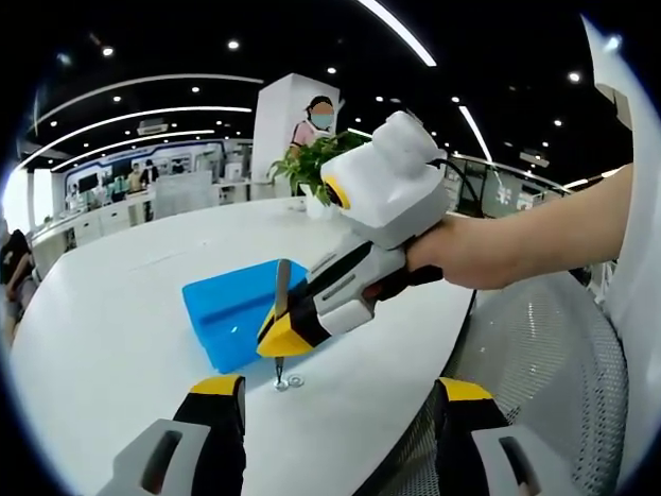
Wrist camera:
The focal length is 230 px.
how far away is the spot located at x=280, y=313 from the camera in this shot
16.6 cm

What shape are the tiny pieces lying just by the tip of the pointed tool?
They are small and round, like rings.

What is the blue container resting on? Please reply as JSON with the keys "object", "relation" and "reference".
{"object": "blue container", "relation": "on", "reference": "white table"}

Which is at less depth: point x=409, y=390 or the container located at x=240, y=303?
Point x=409, y=390

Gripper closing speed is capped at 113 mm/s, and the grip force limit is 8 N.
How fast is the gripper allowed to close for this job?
113 mm/s

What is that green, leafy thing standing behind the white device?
a potted plant

